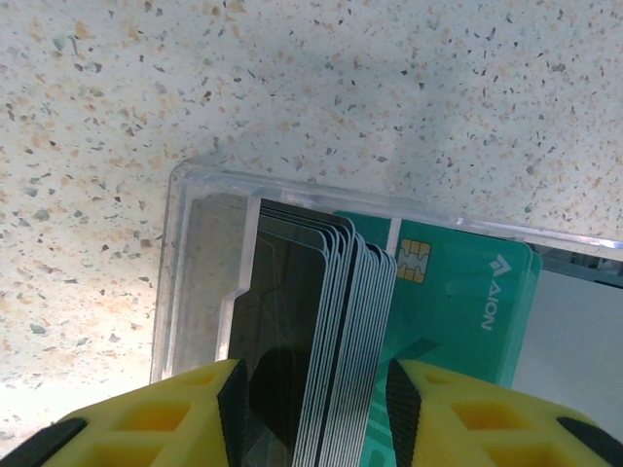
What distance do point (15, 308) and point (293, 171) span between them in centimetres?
9.5

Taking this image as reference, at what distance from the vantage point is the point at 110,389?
0.125m

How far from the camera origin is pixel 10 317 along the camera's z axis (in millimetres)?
112

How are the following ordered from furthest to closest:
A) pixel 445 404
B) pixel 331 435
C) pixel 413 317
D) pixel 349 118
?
pixel 349 118
pixel 413 317
pixel 331 435
pixel 445 404

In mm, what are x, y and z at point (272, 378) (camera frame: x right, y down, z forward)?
(-10, 34, 91)

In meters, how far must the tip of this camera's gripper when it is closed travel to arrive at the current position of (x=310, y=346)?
0.015

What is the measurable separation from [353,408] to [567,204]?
151mm

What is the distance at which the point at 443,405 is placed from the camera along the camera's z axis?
67mm

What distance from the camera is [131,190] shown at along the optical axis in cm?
11.6

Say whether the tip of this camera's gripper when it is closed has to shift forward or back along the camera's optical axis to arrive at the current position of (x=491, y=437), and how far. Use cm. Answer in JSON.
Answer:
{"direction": "back", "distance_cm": 3.5}

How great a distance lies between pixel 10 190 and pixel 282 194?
80 mm

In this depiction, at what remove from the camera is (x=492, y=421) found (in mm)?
70

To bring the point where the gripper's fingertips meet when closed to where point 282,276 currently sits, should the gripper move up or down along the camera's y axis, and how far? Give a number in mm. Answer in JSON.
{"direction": "up", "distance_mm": 25}

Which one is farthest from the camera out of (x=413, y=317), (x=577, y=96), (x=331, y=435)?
(x=577, y=96)

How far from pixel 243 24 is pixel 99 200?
0.230 ft

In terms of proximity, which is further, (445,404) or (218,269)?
(218,269)

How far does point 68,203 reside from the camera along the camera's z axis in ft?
0.365

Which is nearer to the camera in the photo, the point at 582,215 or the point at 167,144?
the point at 167,144

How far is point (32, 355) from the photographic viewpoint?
4.55 inches

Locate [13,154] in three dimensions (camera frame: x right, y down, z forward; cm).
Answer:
(-8.3, -2.3, 10.5)

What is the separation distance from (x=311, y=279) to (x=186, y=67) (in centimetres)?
7.9

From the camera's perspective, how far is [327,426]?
88mm

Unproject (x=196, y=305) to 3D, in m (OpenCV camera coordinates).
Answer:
(-0.040, 0.023, 0.130)

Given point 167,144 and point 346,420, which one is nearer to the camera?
point 346,420

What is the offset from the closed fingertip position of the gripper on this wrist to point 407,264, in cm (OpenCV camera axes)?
(2.7, -2.7, 2.0)

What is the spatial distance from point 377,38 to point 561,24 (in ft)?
0.286

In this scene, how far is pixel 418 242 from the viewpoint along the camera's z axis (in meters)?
0.112
